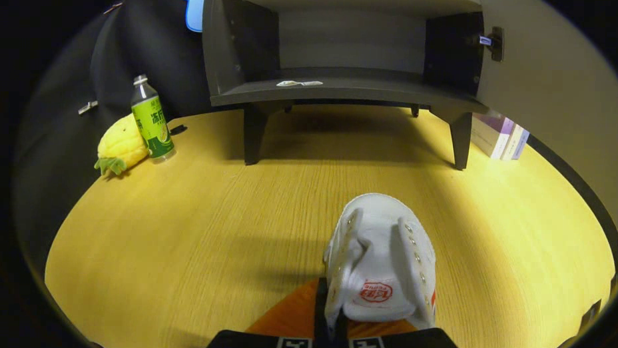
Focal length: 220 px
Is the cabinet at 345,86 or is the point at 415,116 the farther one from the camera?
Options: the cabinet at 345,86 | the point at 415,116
the point at 415,116
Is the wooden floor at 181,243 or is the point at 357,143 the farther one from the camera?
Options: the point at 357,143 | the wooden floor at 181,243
the point at 357,143
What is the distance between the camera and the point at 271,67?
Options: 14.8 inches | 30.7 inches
14.8 inches
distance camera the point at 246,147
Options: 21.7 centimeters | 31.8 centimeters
31.8 centimeters
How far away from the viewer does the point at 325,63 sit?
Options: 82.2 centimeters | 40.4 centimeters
40.4 centimeters
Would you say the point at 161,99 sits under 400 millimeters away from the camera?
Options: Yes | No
No
